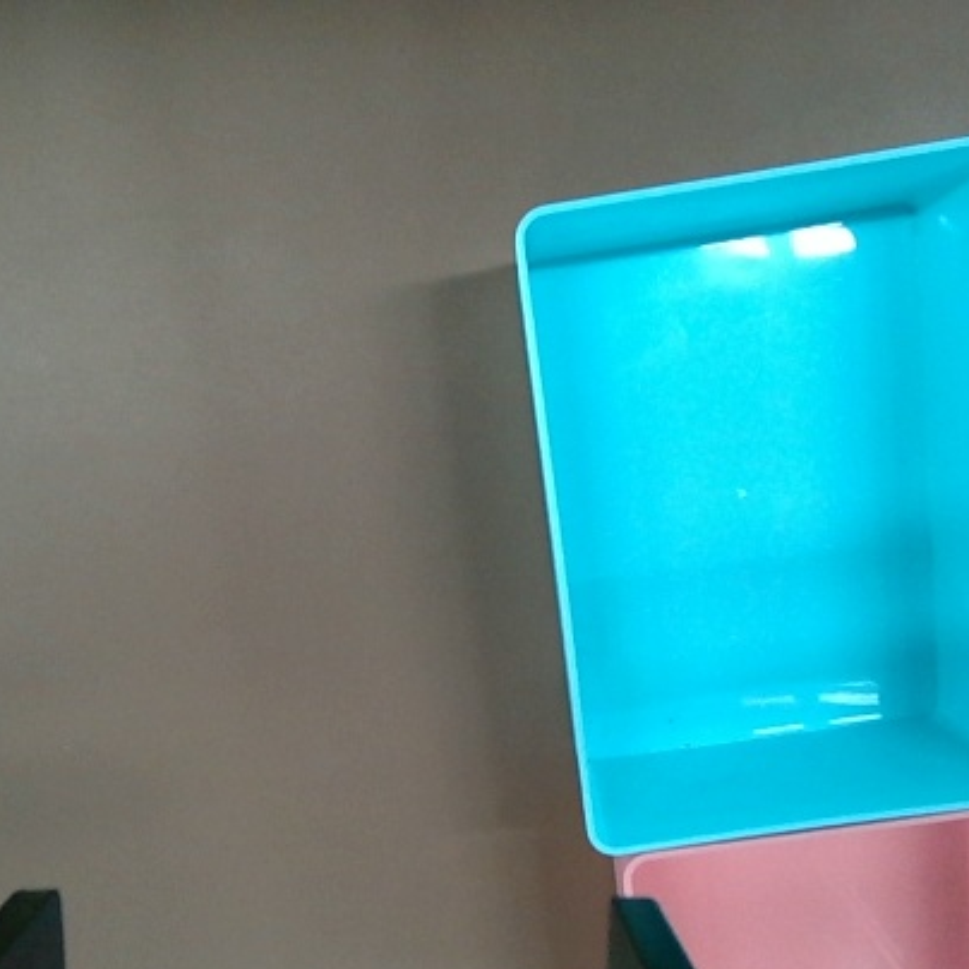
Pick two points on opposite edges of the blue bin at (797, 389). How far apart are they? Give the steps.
Physical size ~ 31.7 cm
Edges: (781, 169), (860, 819)
Size in pixels = sqrt((860 - 781)**2 + (819 - 169)**2) = 655 px
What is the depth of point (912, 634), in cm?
54.6
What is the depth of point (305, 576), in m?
0.549
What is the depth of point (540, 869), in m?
0.582
